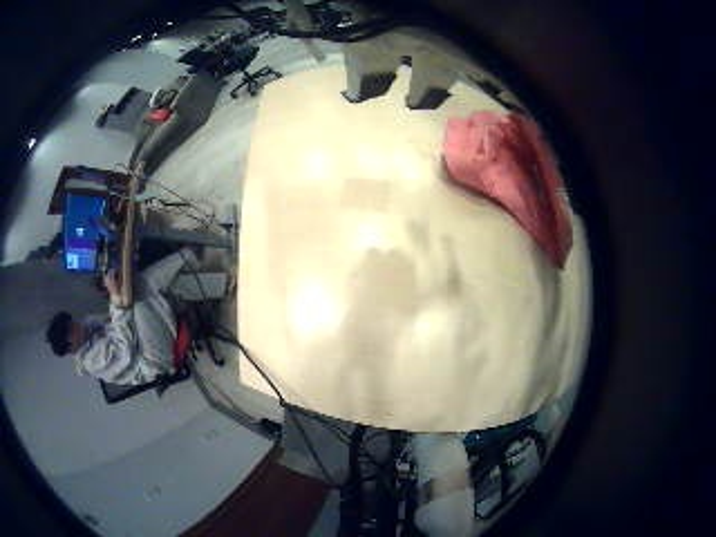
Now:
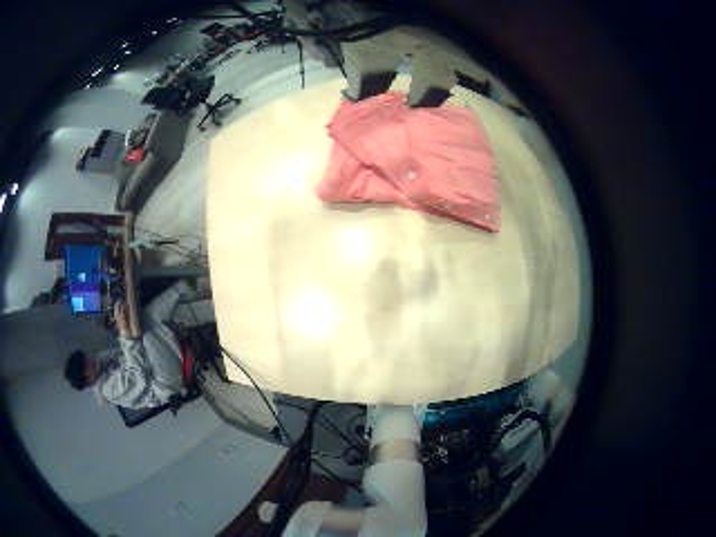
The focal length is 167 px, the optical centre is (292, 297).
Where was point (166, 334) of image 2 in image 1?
[162, 306]
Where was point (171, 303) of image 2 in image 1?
[171, 271]
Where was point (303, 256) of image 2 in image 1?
[404, 234]
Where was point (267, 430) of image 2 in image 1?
[253, 420]
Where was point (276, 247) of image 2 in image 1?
[363, 212]
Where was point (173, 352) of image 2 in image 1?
[166, 327]
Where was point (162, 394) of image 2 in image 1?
[148, 372]
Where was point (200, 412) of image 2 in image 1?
[186, 395]
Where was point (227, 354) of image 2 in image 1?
[245, 352]
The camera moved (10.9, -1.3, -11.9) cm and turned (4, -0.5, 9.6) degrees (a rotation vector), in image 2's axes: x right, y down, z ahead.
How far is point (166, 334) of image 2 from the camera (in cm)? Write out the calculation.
In image 1: (162, 306)
Lens distortion: too large to triangulate
Estimated depth ≈ 84.1 cm
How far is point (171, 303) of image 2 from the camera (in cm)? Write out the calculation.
In image 1: (171, 271)
Lens distortion: too large to triangulate
Estimated depth ≈ 88.8 cm
